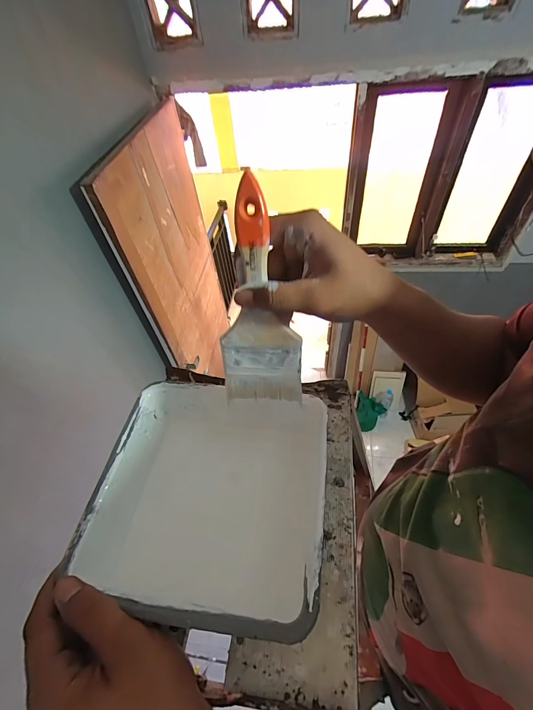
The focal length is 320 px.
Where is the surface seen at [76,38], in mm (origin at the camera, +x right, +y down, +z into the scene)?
(-557, -926, 1000)

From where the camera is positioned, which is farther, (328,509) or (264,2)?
(264,2)

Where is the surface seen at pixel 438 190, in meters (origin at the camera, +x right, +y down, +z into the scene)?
(0.818, -0.778, 1.545)

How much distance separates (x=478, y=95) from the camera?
4.094 feet

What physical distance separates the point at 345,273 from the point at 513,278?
198.0 centimetres

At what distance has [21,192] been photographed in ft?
3.21

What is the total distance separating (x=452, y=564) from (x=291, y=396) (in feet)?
0.62

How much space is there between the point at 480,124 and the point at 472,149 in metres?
0.09

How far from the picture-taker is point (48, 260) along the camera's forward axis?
46.08 inches

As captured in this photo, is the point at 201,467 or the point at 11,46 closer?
the point at 201,467

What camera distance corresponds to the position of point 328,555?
0.951 ft

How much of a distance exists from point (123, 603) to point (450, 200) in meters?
1.97

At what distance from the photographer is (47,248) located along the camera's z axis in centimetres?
113.2

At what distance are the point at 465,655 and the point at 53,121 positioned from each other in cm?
134.9

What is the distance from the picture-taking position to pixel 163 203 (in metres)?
1.33

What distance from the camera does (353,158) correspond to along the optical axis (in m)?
1.45

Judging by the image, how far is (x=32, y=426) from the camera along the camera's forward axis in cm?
85.3

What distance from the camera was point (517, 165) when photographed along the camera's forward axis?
155.2 cm

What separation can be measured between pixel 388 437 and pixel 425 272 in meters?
1.23

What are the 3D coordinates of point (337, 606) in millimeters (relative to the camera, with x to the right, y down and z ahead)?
(62, 220, 265)

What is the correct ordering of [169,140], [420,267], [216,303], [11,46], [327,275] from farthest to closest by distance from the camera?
[216,303] → [420,267] → [169,140] → [11,46] → [327,275]

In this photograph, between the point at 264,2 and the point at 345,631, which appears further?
the point at 264,2

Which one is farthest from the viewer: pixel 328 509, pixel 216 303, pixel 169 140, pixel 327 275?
pixel 216 303
